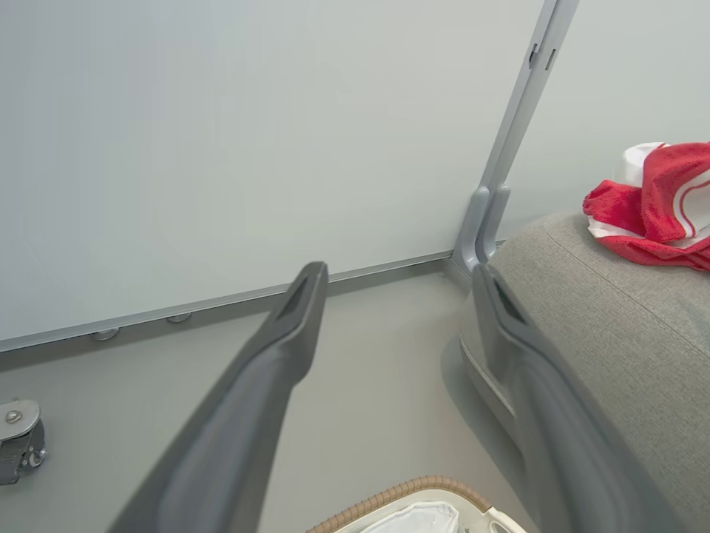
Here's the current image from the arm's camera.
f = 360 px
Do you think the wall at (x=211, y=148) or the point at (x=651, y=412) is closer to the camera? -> point at (x=651, y=412)
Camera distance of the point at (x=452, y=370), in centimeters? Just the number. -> 63.1
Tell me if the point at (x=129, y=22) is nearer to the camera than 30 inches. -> yes
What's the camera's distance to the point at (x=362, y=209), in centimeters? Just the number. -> 61.9
